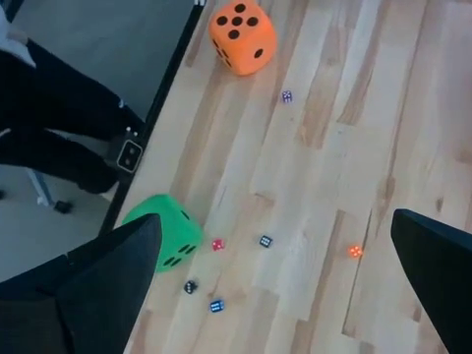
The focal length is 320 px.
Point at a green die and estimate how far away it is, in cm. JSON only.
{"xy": [182, 232], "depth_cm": 42.1}
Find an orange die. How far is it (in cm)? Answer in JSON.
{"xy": [241, 29], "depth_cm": 46.1}
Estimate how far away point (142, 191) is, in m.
0.506
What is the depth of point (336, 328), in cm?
41.2
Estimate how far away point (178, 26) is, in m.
1.615
